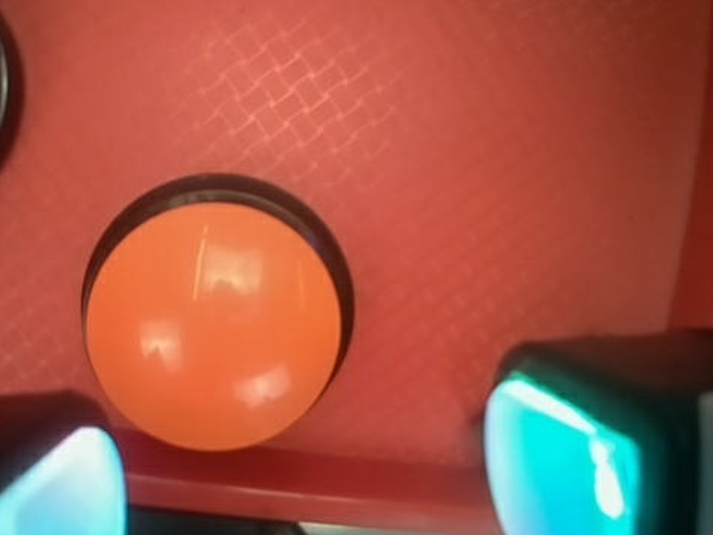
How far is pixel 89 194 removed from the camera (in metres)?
0.15

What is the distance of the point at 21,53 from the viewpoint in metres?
0.14

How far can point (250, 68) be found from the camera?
0.16 m

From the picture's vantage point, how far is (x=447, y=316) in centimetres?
18.3

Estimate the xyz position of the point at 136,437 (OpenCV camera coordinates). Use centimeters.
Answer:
(-7.5, 5.8, 16.5)

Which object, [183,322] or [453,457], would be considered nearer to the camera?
[183,322]

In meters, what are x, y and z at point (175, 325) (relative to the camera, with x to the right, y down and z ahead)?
(-0.049, 0.016, 0.132)

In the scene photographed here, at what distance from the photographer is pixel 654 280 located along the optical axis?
199mm

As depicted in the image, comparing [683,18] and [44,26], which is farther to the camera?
[683,18]

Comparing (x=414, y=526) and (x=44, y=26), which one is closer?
(x=44, y=26)

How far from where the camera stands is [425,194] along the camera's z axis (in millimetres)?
177

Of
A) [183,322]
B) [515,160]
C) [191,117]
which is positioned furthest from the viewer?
[515,160]

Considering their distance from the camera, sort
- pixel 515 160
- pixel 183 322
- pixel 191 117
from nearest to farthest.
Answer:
pixel 183 322 < pixel 191 117 < pixel 515 160

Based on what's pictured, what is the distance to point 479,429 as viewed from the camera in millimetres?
189

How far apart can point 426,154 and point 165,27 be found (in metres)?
0.10

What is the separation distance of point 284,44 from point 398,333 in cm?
10.7

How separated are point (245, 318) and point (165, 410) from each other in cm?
3.4

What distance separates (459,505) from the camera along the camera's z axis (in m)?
0.18

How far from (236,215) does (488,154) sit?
96 millimetres

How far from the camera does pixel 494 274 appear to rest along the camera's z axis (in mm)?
185

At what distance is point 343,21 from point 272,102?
37 millimetres

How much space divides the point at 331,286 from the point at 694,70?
0.564 feet

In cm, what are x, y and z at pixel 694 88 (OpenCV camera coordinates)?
(13.4, -7.0, 19.5)
